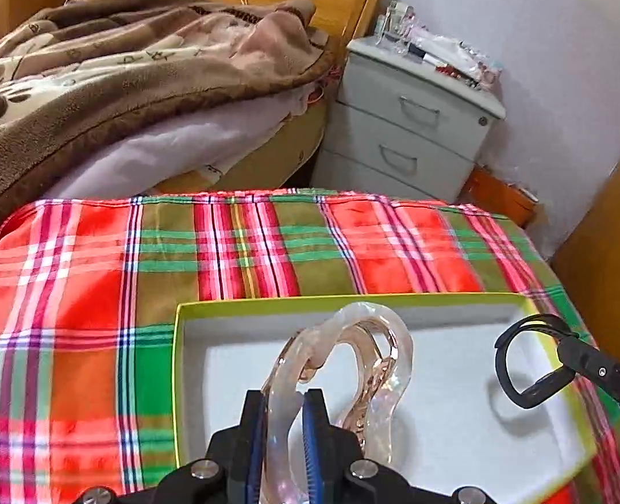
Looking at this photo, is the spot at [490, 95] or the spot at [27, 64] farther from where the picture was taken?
the spot at [490, 95]
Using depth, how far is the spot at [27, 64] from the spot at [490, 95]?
1153 millimeters
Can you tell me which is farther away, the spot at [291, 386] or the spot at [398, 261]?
the spot at [398, 261]
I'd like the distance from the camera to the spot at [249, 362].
193 millimeters
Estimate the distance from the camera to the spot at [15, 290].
179 millimeters
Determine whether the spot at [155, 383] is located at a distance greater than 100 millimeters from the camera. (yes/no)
yes
